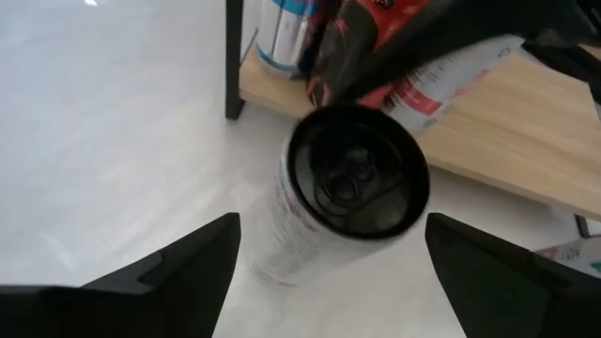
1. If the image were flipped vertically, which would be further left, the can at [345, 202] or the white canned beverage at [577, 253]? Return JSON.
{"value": "the can"}
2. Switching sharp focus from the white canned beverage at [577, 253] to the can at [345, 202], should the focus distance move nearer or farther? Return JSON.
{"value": "nearer"}
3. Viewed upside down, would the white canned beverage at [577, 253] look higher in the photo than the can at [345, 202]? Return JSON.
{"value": "yes"}
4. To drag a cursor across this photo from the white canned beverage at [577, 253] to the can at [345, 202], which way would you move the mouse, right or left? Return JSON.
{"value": "left"}
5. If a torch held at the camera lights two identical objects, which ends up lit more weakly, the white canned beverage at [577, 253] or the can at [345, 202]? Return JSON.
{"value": "the white canned beverage"}
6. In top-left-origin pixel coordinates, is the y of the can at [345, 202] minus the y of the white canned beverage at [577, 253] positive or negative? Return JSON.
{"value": "negative"}
